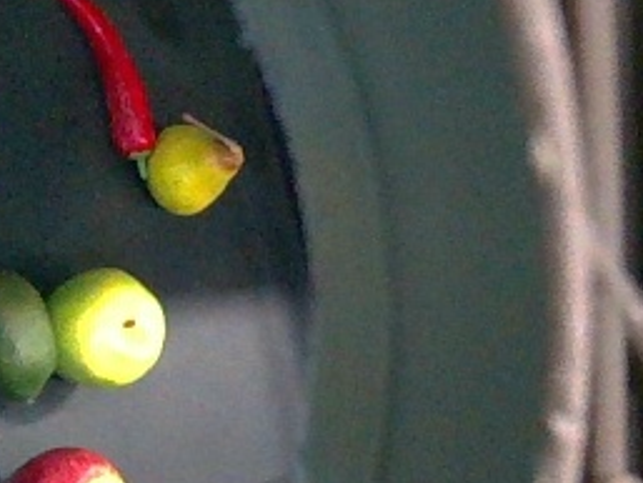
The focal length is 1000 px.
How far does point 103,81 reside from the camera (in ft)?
2.60

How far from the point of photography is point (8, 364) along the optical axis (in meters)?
0.60

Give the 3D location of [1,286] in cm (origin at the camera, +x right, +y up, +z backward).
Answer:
(-19.4, -2.8, -60.5)

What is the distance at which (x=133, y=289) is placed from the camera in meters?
0.67

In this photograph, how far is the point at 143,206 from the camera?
798 millimetres

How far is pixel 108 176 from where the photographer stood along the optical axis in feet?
2.54

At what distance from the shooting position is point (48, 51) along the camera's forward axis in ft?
2.48

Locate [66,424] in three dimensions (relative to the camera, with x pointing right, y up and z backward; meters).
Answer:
(-0.173, -0.124, -0.667)

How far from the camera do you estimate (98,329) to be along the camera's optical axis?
0.65 metres

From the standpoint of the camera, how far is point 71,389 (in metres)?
0.68

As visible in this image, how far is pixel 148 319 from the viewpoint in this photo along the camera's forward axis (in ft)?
2.21
